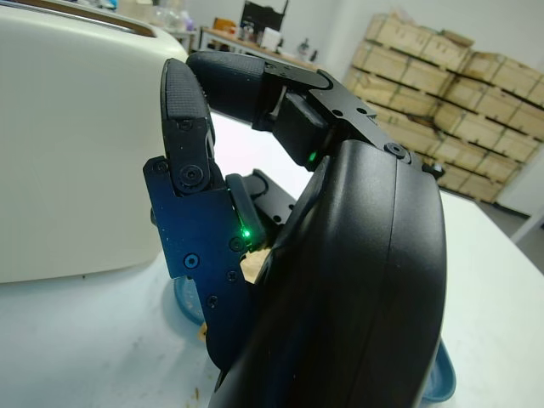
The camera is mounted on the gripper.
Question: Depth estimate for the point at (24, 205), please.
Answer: Approx. 139 millimetres.

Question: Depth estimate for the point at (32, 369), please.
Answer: Approx. 138 millimetres.

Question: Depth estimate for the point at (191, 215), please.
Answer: Approx. 74 millimetres.

